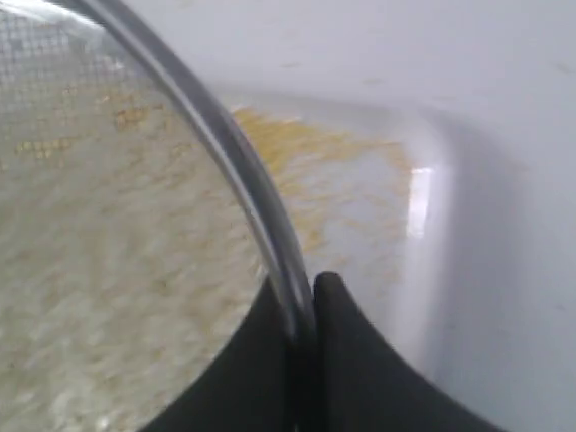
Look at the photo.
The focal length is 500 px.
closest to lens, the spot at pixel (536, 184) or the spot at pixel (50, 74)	spot at pixel (50, 74)
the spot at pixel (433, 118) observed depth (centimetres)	21.1
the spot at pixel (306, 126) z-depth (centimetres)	21.8
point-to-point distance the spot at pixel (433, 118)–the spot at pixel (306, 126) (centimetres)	5.5
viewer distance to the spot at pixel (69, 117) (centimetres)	12.7
